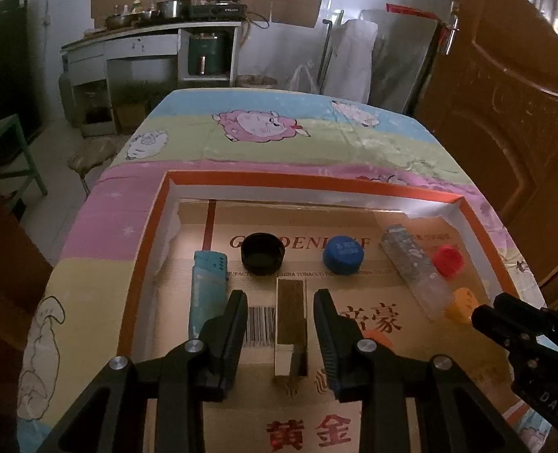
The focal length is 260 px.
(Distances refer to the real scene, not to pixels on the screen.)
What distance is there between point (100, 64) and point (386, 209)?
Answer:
178.7 centimetres.
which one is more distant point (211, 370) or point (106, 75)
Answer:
Point (106, 75).
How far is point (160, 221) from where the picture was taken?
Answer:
17.4 centimetres.
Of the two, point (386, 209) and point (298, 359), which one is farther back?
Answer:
Point (386, 209).
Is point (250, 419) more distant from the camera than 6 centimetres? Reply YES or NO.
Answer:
YES.
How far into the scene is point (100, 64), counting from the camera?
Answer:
106.6 centimetres.
